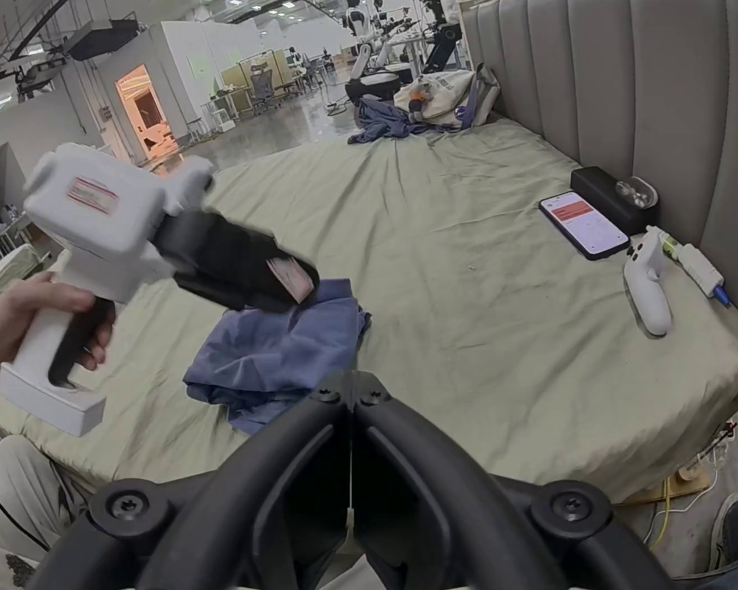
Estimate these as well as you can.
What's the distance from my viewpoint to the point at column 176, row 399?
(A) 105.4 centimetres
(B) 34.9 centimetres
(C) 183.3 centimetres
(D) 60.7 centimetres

(B) 34.9 centimetres

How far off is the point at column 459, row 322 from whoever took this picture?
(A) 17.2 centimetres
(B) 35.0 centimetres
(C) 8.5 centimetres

(B) 35.0 centimetres

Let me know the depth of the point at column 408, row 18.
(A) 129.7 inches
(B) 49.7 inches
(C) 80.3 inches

(A) 129.7 inches

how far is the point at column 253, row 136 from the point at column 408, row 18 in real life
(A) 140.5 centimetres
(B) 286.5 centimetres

(B) 286.5 centimetres

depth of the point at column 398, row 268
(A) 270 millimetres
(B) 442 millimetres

(B) 442 millimetres

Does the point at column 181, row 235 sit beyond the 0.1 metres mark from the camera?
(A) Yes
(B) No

(A) Yes

